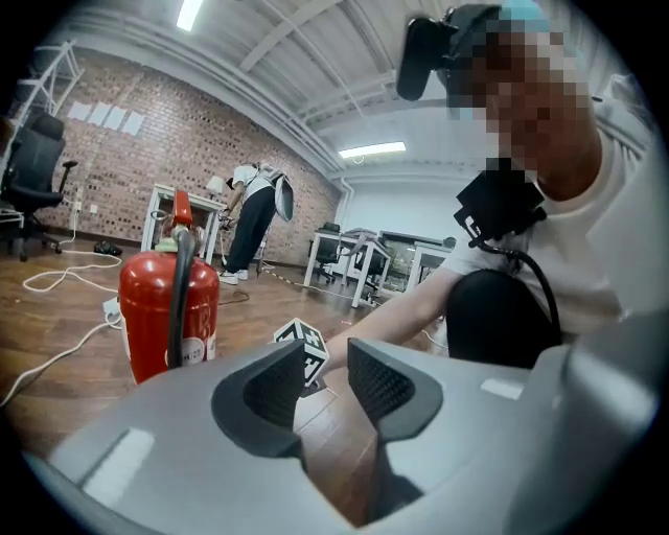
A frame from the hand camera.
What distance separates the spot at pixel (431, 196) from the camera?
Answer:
Maybe 273.7 cm.
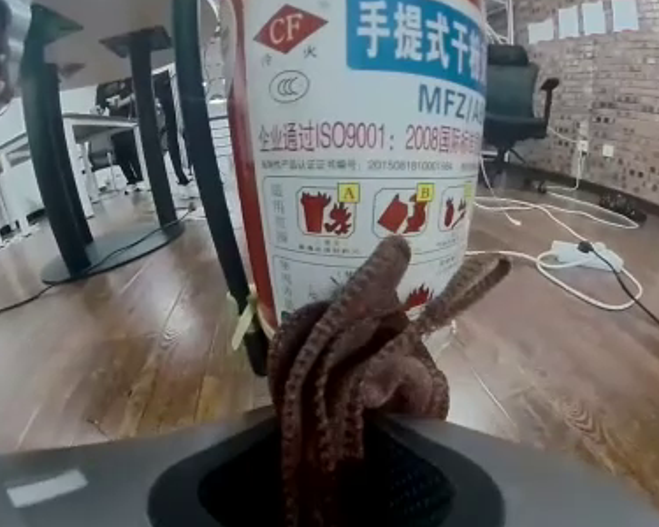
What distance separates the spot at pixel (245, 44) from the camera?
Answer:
Maybe 8.5 cm.
